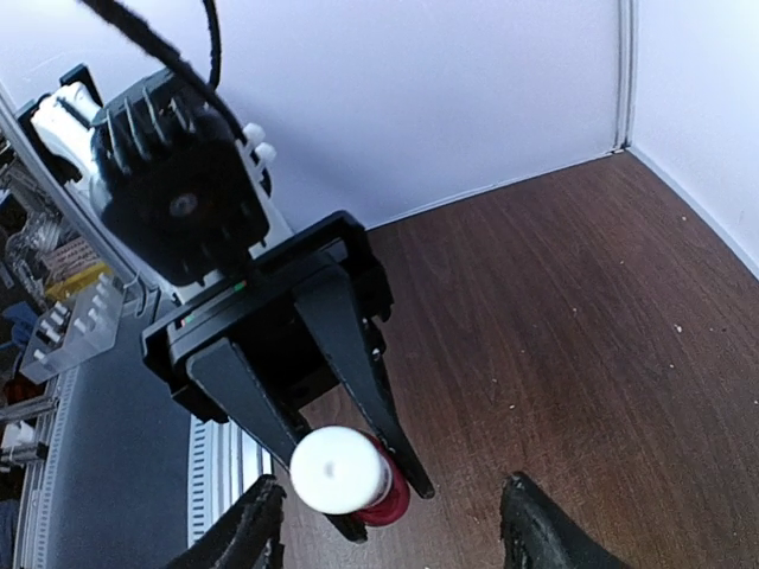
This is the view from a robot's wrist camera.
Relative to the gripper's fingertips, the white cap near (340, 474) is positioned 0.4 inches to the left, 0.7 inches up and 0.3 inches back.
